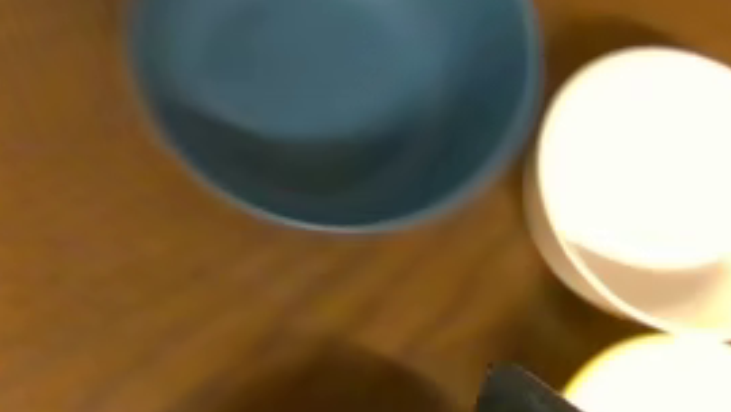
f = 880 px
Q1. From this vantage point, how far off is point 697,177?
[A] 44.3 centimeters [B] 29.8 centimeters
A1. A

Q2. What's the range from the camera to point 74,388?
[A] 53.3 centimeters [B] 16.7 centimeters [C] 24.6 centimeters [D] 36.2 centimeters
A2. D

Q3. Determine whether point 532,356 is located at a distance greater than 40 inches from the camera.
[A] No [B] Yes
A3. A

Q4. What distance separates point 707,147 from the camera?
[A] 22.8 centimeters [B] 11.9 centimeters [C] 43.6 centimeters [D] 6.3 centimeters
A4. C

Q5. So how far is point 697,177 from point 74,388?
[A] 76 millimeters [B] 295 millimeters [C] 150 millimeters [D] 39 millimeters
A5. B

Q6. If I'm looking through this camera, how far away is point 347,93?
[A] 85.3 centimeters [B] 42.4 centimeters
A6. B

